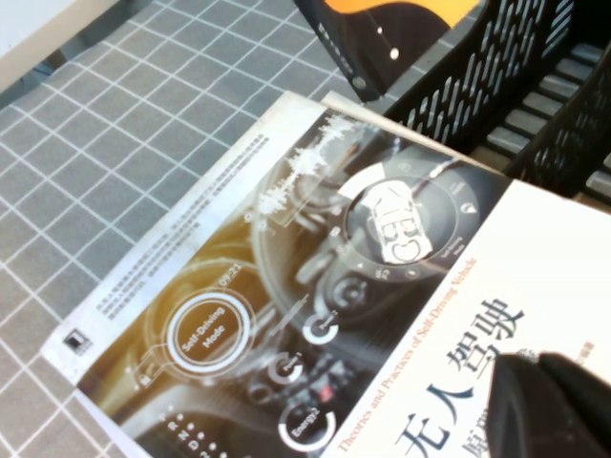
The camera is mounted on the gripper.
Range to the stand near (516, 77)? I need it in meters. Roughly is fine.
Somewhere near 0.45 m.
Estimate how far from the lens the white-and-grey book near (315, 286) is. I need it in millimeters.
It's 261 mm away.
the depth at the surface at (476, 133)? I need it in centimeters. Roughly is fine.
I'd say 45 cm.
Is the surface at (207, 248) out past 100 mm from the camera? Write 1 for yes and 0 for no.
1
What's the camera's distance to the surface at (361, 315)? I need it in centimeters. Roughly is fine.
25 cm or so.
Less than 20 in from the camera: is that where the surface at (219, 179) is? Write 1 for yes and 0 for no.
1
